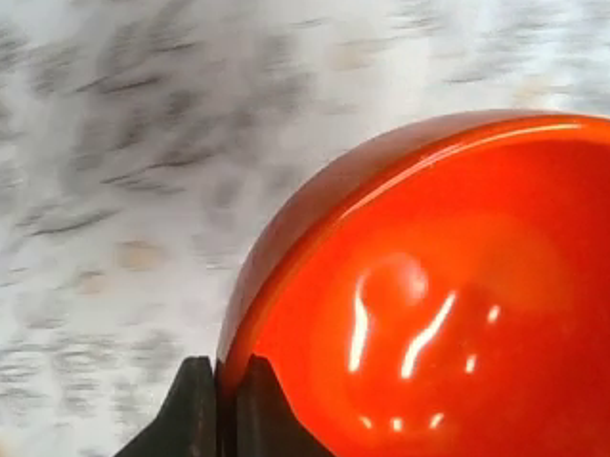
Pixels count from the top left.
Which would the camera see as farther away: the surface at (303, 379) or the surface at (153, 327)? the surface at (153, 327)
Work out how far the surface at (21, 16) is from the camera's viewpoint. about 21.8 centimeters
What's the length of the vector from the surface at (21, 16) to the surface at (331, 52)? about 10.1 centimeters
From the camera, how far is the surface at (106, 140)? about 24.0 centimeters
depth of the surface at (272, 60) about 25.2 centimeters
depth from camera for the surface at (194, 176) about 25.5 centimeters
